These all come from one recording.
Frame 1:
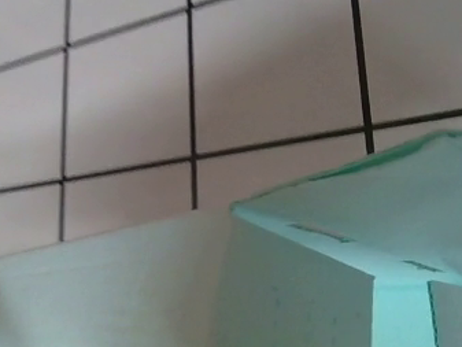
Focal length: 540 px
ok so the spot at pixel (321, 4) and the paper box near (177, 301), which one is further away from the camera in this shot the spot at pixel (321, 4)
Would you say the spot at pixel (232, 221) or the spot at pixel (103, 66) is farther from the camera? The spot at pixel (103, 66) is farther.
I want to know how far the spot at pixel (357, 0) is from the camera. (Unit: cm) About 30.9 centimetres.
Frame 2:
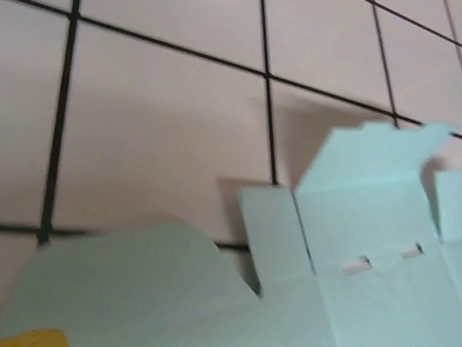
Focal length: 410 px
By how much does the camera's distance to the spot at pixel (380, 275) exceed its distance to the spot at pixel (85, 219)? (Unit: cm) About 5.2 centimetres further away.
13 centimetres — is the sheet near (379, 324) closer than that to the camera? no
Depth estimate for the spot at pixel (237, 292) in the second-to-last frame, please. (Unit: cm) Maybe 11.2 centimetres.
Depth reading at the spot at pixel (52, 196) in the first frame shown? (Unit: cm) It's 36.1 centimetres away.
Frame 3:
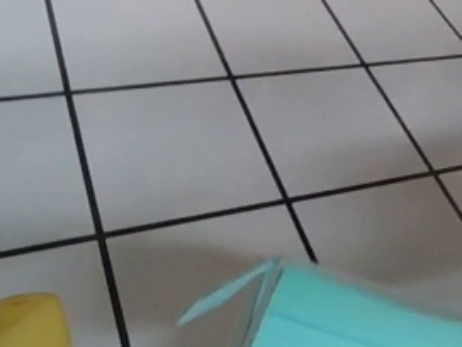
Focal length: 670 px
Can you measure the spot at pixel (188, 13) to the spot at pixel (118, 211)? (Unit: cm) Approximately 17.4 centimetres.
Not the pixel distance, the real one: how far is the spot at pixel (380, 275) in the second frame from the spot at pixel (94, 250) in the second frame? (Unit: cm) The distance is about 14.6 centimetres.
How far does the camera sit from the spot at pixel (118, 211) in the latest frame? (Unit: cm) 35.5 centimetres or so.
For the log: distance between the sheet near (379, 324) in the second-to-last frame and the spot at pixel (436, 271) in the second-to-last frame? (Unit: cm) About 6.1 centimetres, straight-line.
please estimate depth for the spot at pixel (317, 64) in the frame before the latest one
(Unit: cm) It's about 25.5 centimetres away.
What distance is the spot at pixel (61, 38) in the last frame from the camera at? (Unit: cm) 43.0 centimetres or so.
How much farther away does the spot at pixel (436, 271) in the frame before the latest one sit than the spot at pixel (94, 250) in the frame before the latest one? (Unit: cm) The spot at pixel (436, 271) in the frame before the latest one sits 7.6 centimetres further back.
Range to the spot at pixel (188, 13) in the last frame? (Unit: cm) The depth is 46.8 centimetres.
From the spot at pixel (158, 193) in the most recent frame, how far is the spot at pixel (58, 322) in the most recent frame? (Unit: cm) Approximately 26.8 centimetres.
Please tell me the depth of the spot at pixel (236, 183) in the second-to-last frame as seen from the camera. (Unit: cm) 19.5 centimetres, roughly.
